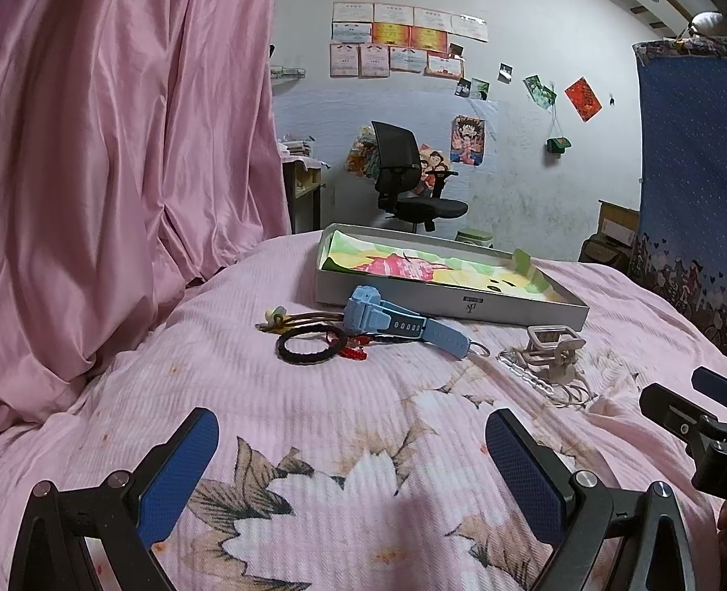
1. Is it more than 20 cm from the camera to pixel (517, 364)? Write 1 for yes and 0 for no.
1
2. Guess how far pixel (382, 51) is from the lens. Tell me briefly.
In camera coordinates, pixel (382, 51) has a depth of 179.2 cm.
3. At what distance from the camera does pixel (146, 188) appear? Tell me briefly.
The distance from the camera to pixel (146, 188) is 47.6 cm.
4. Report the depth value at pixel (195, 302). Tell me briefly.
The estimated depth of pixel (195, 302) from the camera is 31.4 cm.
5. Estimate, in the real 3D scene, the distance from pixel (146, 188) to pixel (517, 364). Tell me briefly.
Going straight from pixel (146, 188) to pixel (517, 364) covers 64.0 cm.
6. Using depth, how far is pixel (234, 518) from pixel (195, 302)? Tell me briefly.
The direct distance between pixel (234, 518) and pixel (195, 302) works out to 26.6 cm.
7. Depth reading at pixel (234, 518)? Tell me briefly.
Pixel (234, 518) lies at roughly 9.8 cm from the camera.
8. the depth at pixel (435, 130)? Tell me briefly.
The distance between the lens and pixel (435, 130) is 203.1 cm.
